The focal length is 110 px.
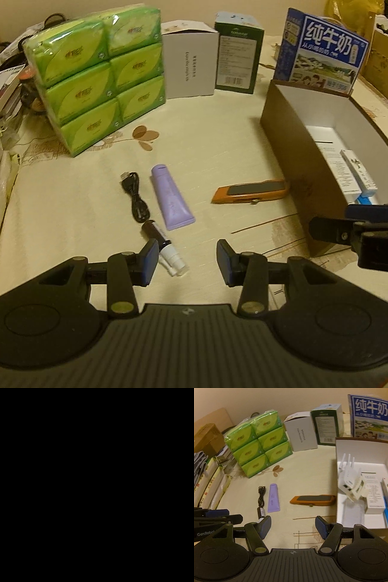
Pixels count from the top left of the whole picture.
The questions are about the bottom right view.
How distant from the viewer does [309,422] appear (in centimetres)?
45.8

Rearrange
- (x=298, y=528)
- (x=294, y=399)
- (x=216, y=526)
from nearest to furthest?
1. (x=216, y=526)
2. (x=298, y=528)
3. (x=294, y=399)

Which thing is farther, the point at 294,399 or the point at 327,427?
the point at 294,399

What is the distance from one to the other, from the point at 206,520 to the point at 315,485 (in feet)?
1.14

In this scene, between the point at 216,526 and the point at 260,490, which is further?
the point at 260,490

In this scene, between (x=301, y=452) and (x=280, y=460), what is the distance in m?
0.12

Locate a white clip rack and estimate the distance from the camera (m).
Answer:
[358,491], 0.263 m

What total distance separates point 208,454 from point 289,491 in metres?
0.62

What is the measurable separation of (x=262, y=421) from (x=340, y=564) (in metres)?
0.52

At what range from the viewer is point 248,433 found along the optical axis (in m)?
0.42

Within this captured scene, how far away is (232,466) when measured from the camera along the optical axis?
68.7 cm

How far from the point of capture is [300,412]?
0.52 metres

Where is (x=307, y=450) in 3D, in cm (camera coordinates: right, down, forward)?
(8.5, -18.2, 56.6)

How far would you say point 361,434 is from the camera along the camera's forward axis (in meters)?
0.37

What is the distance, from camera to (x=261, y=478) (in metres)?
0.51

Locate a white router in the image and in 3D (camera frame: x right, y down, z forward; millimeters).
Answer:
(350, 477), at (183, -24, 310)

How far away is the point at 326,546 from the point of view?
5.9 centimetres

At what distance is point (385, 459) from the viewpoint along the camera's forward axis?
33.8 cm

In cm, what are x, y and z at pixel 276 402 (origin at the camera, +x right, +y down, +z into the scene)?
(-15.6, -88.7, 94.5)
